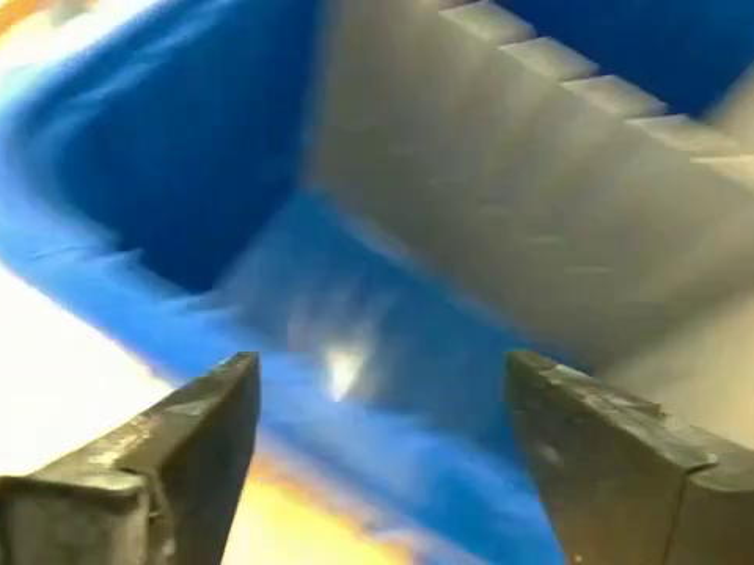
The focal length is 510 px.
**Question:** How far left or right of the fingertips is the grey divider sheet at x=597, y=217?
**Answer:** 5.1 inches right.

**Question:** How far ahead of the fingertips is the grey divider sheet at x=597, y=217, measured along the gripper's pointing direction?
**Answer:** 7.0 inches.

